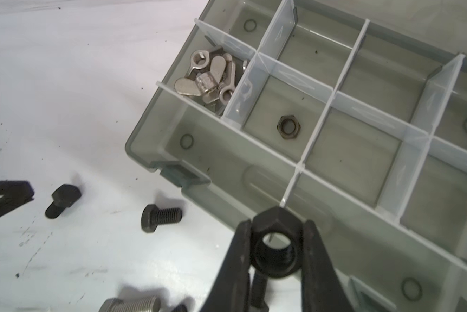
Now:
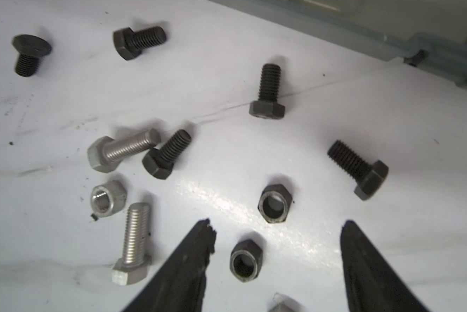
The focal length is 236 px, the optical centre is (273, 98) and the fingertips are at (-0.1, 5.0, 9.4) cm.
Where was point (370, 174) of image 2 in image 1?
out of view
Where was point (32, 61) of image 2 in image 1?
[61, 209]
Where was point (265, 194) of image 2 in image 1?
out of view
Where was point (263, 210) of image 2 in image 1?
out of view
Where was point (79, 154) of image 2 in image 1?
[82, 302]
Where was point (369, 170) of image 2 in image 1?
out of view
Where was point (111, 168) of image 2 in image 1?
out of view
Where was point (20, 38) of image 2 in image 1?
[60, 191]
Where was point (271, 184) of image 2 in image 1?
out of view
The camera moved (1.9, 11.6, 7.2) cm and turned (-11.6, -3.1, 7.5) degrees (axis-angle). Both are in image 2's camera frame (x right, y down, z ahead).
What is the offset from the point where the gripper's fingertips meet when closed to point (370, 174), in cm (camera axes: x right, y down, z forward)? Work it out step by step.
Same point in image 1: out of view, so can't triangulate
Depth by eye ≈ 13.3 cm
Right of the camera ≈ 5.5 cm
Down from the camera ≈ 4.0 cm
From the fingertips = (right, down, depth) - fingertips = (5.5, 4.0, 13.3) - (-0.1, 5.0, 9.4) = (5.6, -1.0, 3.9) cm
Between the fingers? no
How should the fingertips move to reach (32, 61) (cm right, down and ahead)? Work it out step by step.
Same point in image 1: (61, 209)
Lens distortion: small, but non-square pixels can throw off triangulation
Depth by eye ≈ 21.5 cm
Right of the camera ≈ -22.0 cm
Down from the camera ≈ -3.1 cm
From the fingertips = (right, down, depth) - fingertips = (-22.0, -3.1, 21.5) - (-0.1, 5.0, 9.4) = (-21.9, -8.1, 12.1) cm
Between the fingers? no
